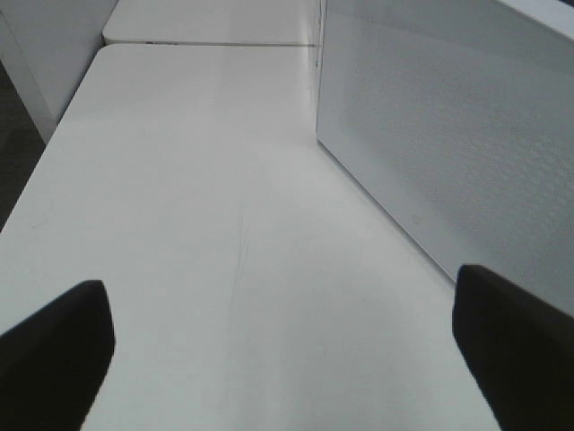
The surface at (324, 285) and the surface at (217, 162): which of them is farther from the lens?
the surface at (217, 162)
need distance the surface at (246, 363) to the surface at (30, 274)
231 millimetres
Is the surface at (47, 169) less than 400 millimetres away from where the picture was taken? Return a boolean.
false
Is the surface at (173, 198) nearer the camera than the surface at (246, 363) is? Return a boolean.
false
How far do you reckon the surface at (387, 163) is from the surface at (47, 169)?
392 millimetres
how far between the surface at (324, 285) and the surface at (217, 162)
205 millimetres
